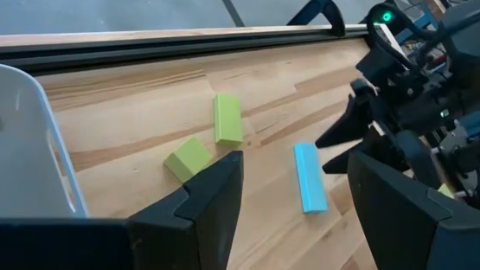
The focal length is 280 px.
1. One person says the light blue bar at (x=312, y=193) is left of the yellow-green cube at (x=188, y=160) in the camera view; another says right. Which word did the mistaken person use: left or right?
Left
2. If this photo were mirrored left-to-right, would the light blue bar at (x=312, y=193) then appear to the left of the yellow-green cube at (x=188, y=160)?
Yes
